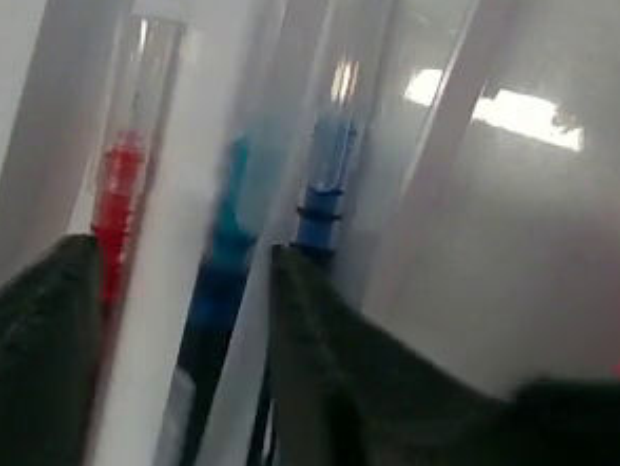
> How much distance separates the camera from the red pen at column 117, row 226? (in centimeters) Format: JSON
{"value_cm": 18.7}
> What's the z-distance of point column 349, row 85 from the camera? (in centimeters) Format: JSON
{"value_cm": 16.8}
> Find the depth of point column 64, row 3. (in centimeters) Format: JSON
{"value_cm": 16.3}
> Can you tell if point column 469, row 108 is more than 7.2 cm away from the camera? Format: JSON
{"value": true}
